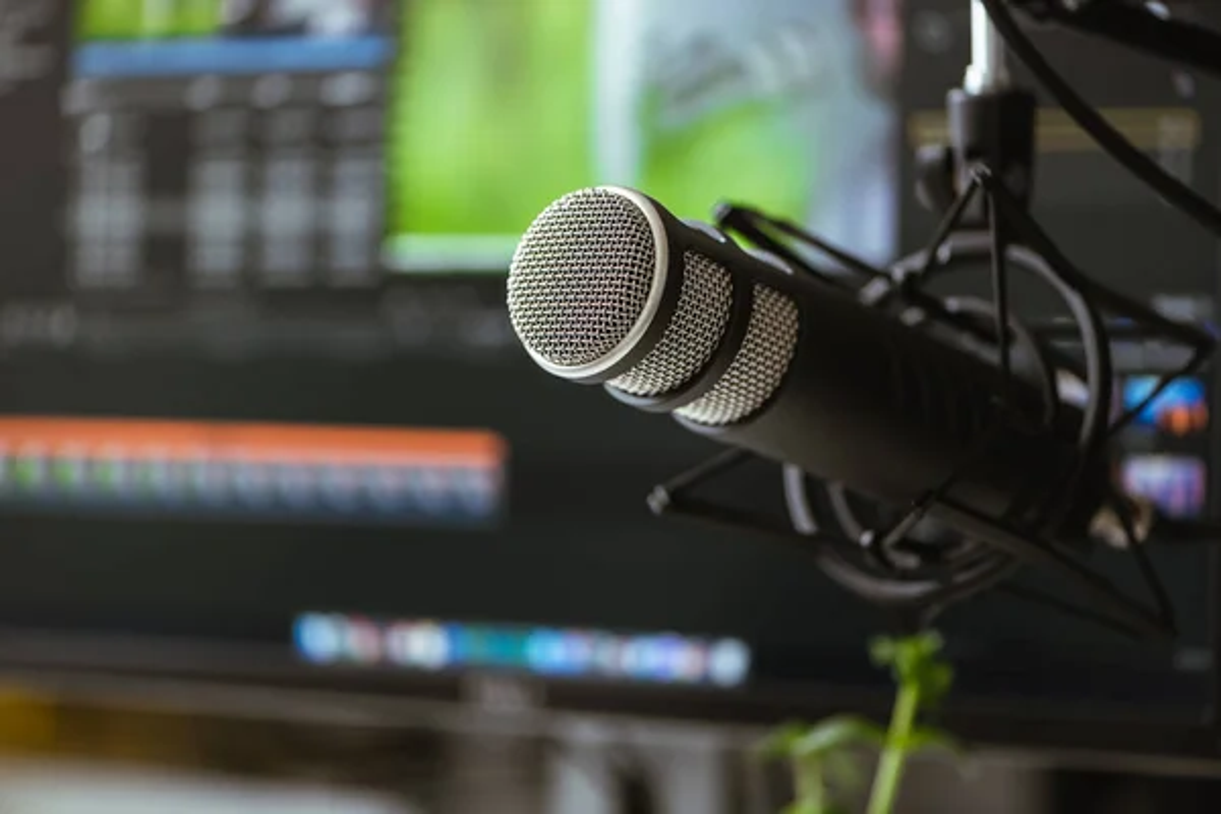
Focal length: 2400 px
Is the metal mesh screen seen at (580, 277) set back farther from the camera than the plant leaf seen at (839, 735)?
a. No b. Yes

a.

What's the z-distance of the surface at (615, 57) from the camera?
a. 118.8 centimetres b. 374.6 centimetres c. 211.0 centimetres

a.

How far is the microphone head seen at (623, 298) from me, looking through this camera?
a. 110.4 centimetres b. 199.6 centimetres c. 61.1 centimetres d. 33.8 centimetres

c.

quick check: the microphone or the surface at (548, 442) closer to cam?
a. the microphone b. the surface at (548, 442)

a.

Find the depth of the surface at (379, 279).
a. 62.7 centimetres b. 31.7 centimetres c. 124.0 centimetres d. 16.0 centimetres

c.

How far away does the surface at (603, 365) sit from the point where this was shot?
a. 22.3 centimetres b. 101.5 centimetres c. 61.2 centimetres d. 36.9 centimetres

c.

